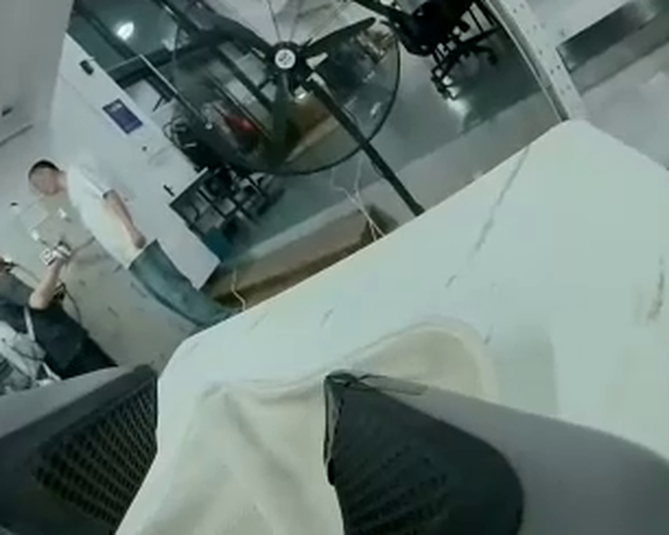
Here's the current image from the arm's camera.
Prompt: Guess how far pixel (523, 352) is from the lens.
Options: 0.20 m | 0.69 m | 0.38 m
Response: 0.20 m

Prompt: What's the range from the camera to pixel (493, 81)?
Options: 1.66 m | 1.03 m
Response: 1.66 m

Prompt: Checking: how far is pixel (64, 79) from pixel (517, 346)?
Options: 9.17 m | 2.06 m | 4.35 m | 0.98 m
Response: 4.35 m

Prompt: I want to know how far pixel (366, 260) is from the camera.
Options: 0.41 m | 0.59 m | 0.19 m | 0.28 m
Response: 0.41 m

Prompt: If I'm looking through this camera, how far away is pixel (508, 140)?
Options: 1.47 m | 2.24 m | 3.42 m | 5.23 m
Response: 1.47 m

